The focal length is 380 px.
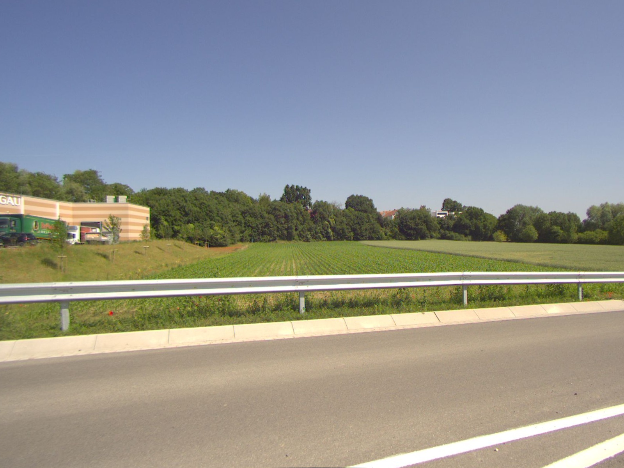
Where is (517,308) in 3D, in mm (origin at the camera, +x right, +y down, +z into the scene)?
(4604, 1605, 8458)

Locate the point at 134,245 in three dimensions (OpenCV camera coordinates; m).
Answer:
(-25.78, 1.67, 56.70)

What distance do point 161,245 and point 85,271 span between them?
30427mm

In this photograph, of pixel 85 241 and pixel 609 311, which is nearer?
pixel 609 311

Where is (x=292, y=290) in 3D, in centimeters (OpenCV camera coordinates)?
(-39, 110, 780)

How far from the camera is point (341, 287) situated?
25.7 ft

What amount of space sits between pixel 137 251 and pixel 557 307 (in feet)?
177

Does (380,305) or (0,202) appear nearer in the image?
(380,305)

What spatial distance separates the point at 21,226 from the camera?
43146 mm

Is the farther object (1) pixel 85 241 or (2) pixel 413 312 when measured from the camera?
(1) pixel 85 241

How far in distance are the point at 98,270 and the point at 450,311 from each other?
38.4 m

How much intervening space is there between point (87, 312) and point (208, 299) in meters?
17.7

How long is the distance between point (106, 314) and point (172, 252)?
1736 inches

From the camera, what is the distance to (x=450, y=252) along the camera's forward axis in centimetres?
6946

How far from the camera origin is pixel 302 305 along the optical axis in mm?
7836

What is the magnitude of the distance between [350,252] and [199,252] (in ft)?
97.2

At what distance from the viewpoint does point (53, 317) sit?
817 inches

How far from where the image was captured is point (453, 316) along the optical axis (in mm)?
7711

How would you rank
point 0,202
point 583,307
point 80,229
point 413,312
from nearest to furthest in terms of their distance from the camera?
1. point 413,312
2. point 583,307
3. point 0,202
4. point 80,229

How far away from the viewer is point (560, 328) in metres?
6.57

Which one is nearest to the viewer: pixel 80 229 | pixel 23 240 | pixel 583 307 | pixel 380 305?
pixel 380 305

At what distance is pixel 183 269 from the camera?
4293 cm

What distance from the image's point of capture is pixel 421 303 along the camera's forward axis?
27.6 feet
